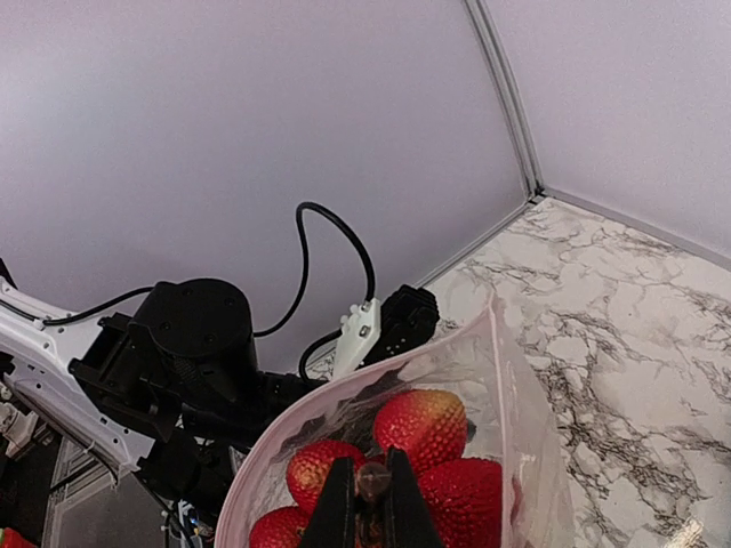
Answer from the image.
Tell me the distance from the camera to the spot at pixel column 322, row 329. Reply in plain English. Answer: The spot at pixel column 322, row 329 is at a depth of 694 millimetres.
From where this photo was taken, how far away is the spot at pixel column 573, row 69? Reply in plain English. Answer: In this image, the depth of the spot at pixel column 573, row 69 is roughly 486 millimetres.
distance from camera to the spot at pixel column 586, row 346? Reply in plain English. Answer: The estimated depth of the spot at pixel column 586, row 346 from the camera is 418 millimetres.
